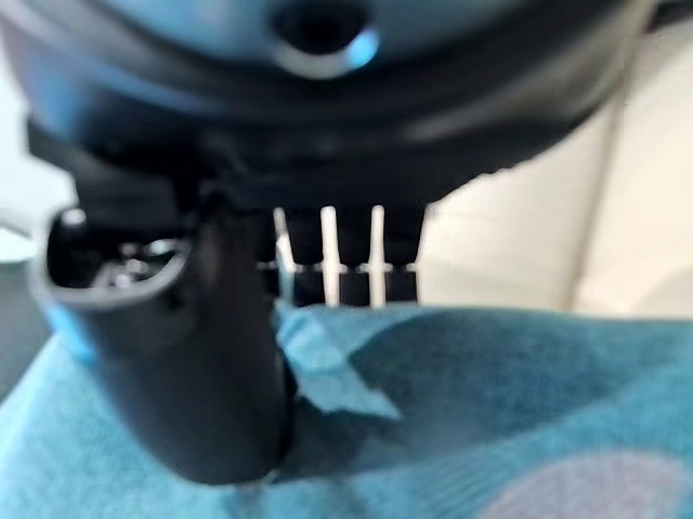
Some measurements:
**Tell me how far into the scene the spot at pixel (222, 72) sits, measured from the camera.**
4.3 centimeters

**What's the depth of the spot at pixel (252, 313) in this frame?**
6.6 centimeters

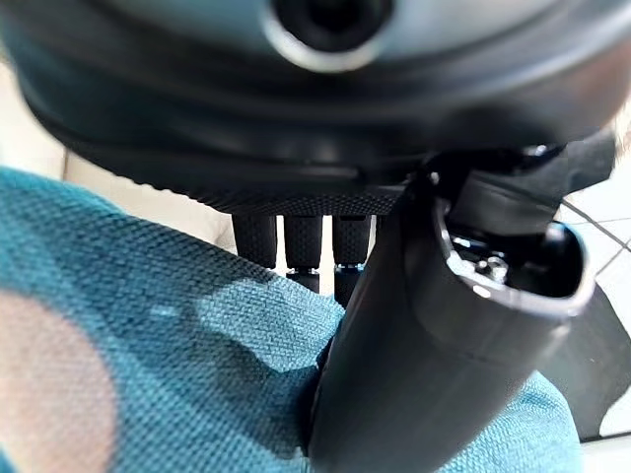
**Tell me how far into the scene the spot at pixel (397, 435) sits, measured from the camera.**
7.2 centimeters

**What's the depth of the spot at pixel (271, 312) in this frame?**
8.4 centimeters

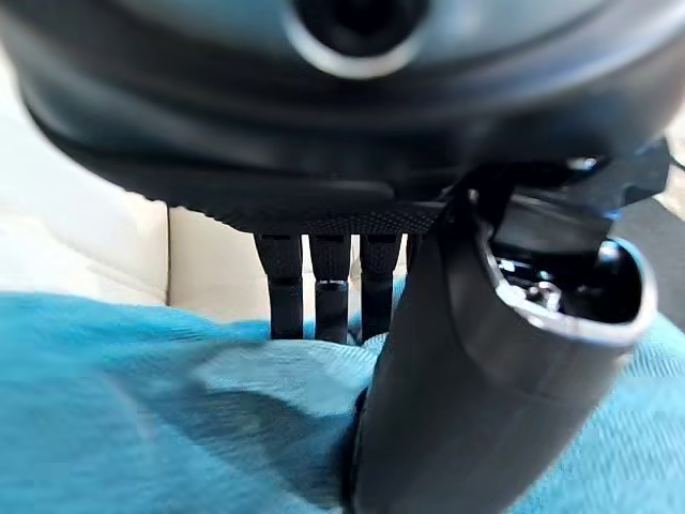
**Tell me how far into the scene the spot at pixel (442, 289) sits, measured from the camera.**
6.1 centimeters

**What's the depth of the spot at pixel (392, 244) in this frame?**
12.8 centimeters

